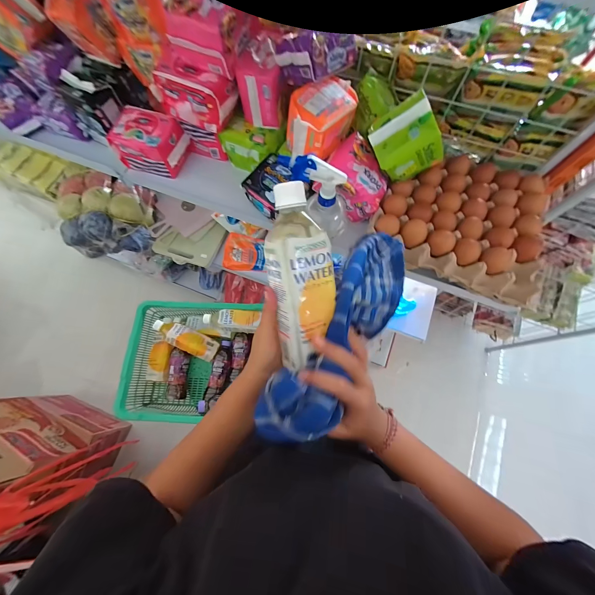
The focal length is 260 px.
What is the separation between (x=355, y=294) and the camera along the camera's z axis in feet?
0.93

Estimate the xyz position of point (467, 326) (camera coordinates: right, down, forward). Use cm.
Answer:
(80.1, 13.8, 123.9)

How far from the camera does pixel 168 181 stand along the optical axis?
2.014 ft

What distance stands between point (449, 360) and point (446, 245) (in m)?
1.11

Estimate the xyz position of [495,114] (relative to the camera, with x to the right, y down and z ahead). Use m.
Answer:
(0.367, -0.338, 0.488)

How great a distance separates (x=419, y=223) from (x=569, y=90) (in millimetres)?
294

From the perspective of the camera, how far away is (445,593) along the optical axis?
16.6 centimetres

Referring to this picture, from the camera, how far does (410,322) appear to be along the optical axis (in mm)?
894

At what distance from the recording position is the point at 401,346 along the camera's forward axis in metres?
1.26

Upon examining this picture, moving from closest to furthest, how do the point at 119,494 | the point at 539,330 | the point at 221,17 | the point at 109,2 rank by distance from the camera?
the point at 119,494 → the point at 221,17 → the point at 109,2 → the point at 539,330

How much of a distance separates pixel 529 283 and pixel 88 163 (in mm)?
951

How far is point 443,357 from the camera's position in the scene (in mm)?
1326

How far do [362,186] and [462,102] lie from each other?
0.825ft

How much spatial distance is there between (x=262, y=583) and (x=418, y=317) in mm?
835

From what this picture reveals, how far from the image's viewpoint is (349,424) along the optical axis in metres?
0.29

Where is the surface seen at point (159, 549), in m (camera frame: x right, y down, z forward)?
(-0.107, 0.196, 0.205)

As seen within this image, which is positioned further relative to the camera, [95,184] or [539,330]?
[539,330]

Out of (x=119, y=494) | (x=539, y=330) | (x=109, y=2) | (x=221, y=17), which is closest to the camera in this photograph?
(x=119, y=494)

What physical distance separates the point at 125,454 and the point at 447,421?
157.9 cm

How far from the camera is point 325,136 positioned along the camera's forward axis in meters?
0.42

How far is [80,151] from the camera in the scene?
24.22 inches

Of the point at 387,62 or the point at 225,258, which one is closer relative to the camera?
the point at 387,62
